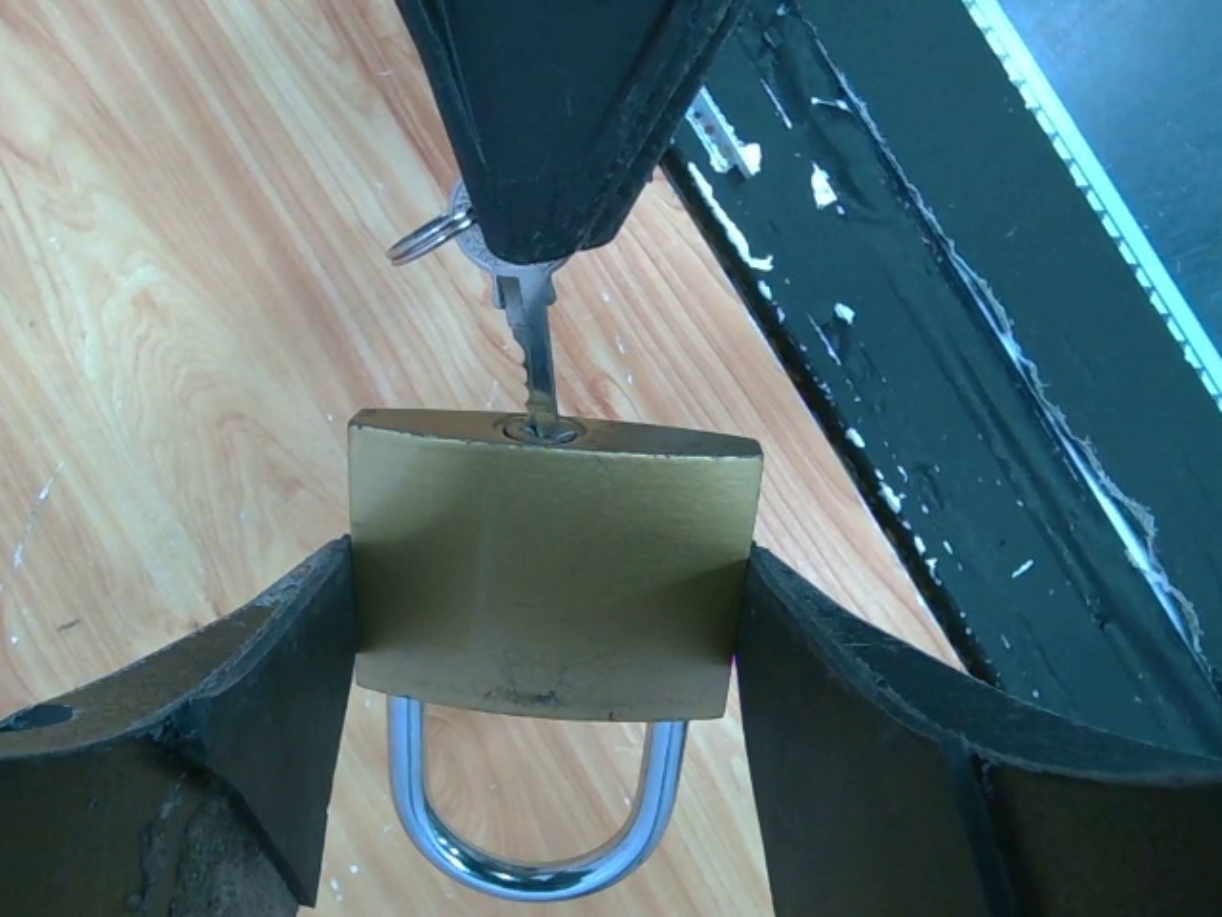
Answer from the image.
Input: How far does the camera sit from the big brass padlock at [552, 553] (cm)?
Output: I'd estimate 13.1 cm.
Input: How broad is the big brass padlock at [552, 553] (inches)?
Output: My estimate is 2.5 in.
